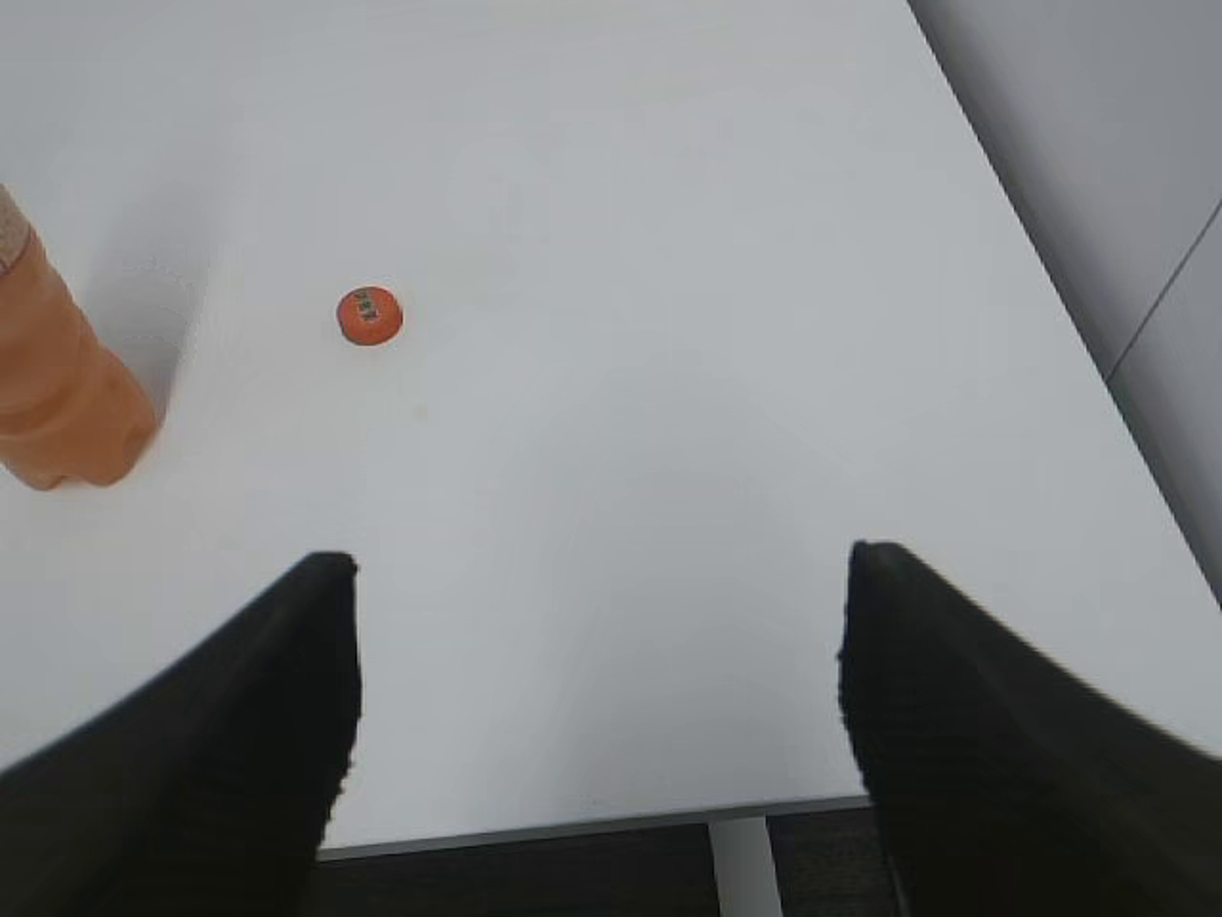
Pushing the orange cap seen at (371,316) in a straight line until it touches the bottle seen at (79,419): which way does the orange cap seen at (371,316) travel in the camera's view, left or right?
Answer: Left.
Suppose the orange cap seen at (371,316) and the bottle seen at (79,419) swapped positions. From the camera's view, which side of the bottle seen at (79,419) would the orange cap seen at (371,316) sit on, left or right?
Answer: Left.
